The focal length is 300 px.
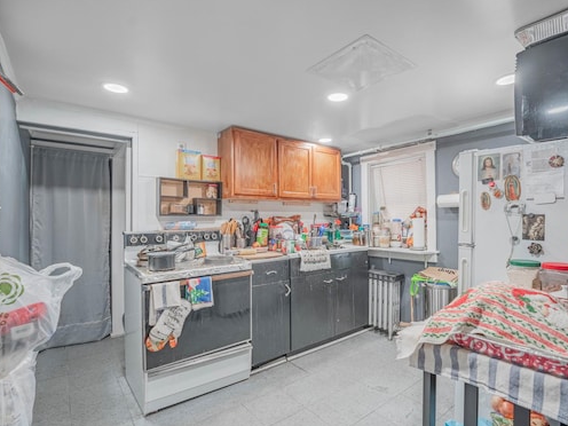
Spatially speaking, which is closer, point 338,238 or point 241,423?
point 241,423

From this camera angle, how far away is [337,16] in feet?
4.72

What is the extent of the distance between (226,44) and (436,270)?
9.14ft

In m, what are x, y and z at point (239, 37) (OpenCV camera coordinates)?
(-0.23, -0.93, 1.64)

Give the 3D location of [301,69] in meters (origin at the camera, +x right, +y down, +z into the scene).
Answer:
(0.12, -0.92, 1.96)

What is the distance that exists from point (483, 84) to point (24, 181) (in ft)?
13.0

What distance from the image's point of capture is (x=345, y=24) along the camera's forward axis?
1.50m

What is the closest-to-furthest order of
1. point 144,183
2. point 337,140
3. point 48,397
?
1. point 48,397
2. point 144,183
3. point 337,140

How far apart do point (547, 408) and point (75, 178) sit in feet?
13.0

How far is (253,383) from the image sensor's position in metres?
2.46

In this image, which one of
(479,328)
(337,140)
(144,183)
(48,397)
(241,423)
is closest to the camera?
(479,328)

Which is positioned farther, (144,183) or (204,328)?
(144,183)

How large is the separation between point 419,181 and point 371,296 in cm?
146

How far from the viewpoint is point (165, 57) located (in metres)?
1.88

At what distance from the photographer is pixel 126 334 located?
2.58m

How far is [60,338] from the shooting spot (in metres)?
3.25

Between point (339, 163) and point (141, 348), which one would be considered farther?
point (339, 163)

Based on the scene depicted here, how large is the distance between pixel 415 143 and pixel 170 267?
2853 mm

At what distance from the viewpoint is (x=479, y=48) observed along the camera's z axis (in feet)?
5.38

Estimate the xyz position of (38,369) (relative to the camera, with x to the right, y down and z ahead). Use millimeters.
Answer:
(-2146, 1379, 2795)

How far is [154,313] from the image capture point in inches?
82.2

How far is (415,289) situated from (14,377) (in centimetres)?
297

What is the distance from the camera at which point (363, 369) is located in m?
2.60
